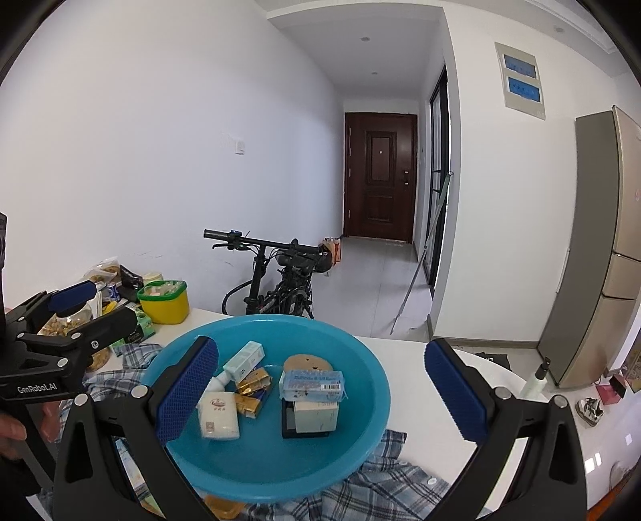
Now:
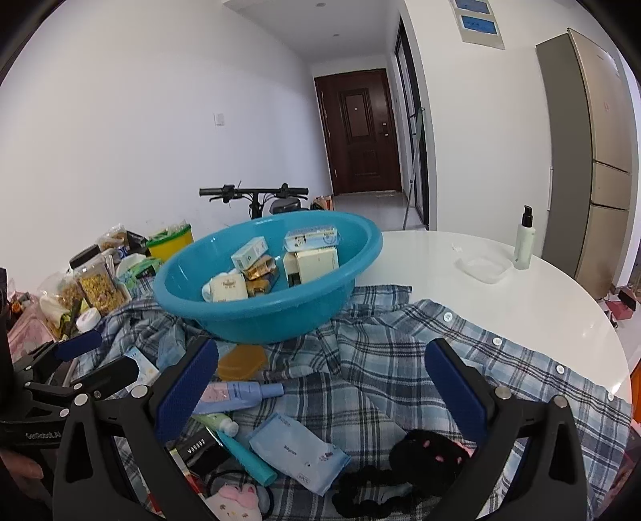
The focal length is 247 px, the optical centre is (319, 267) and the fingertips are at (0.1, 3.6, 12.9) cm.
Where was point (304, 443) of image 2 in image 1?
out of view
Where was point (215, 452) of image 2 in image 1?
out of view
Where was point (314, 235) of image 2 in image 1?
[317, 392]
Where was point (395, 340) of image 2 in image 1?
[376, 504]
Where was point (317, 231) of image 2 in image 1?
[321, 386]
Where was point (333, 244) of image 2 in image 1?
[336, 401]
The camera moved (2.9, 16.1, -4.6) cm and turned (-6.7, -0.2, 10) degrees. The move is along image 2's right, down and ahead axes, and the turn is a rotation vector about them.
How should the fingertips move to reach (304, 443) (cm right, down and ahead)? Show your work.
In image 1: out of view, so can't triangulate
Depth by eye ≈ 16.0 cm
Right of the camera ≈ -1.2 cm
Down from the camera ≈ 14.0 cm
Offset = (right, down, depth) - fingertips = (-1.2, 14.0, 16.0) - (0.1, 3.6, 12.9) = (-1.3, 10.4, 3.1) cm
Would closing now pinch that exact spot? no
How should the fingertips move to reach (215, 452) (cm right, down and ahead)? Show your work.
In image 1: out of view, so can't triangulate
Depth by eye ≈ 15.8 cm
Right of the camera ≈ -9.2 cm
Down from the camera ≈ 16.3 cm
Offset = (right, down, depth) - fingertips = (-9.2, 16.3, 15.8) - (0.1, 3.6, 12.9) = (-9.3, 12.7, 2.9) cm
Would closing now pinch that exact spot? no
